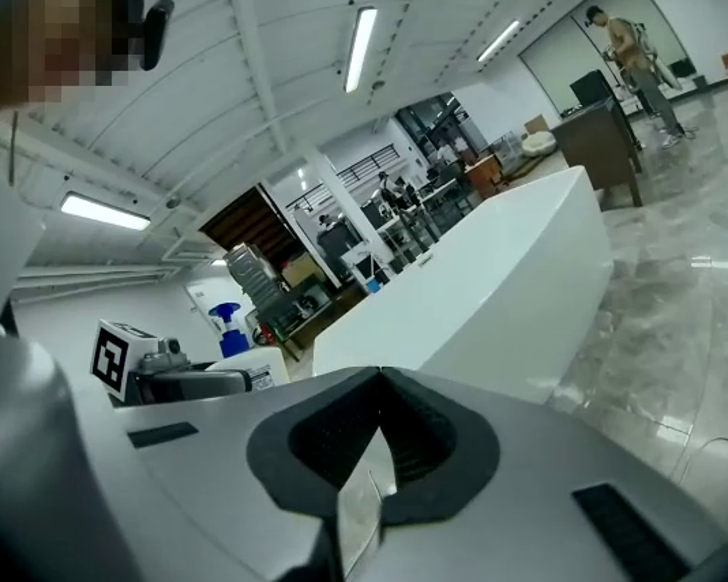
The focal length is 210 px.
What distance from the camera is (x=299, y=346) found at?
331.7 cm

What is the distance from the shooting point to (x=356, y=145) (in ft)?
15.767

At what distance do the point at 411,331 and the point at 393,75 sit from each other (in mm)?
3922

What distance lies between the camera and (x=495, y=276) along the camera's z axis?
1.652ft

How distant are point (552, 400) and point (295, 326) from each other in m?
3.224

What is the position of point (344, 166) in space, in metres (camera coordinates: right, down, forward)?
(-0.568, -3.251, 4.873)

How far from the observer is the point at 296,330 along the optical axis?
296.7 cm

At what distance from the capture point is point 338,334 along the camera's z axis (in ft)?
3.116

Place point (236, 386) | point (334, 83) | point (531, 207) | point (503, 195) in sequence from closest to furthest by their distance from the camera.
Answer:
1. point (236, 386)
2. point (531, 207)
3. point (503, 195)
4. point (334, 83)

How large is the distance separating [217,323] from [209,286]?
111.5 centimetres

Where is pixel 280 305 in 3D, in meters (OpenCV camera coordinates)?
(-1.163, 0.220, 2.806)

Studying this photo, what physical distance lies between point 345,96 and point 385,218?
2.190 m

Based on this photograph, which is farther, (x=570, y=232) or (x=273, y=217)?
(x=273, y=217)

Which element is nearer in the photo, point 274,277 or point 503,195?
point 503,195

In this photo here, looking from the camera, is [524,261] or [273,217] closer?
[524,261]

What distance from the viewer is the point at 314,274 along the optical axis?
2.849 m

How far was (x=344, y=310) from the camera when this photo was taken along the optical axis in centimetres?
338.5

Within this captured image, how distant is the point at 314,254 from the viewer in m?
3.425

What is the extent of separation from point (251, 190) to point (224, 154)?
112.4cm

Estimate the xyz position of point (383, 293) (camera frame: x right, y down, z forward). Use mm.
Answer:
(99, 14, 1037)

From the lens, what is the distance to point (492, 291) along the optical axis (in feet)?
1.511

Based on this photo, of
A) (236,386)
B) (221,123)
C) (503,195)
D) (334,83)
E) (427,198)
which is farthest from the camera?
(427,198)

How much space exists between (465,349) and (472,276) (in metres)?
0.256
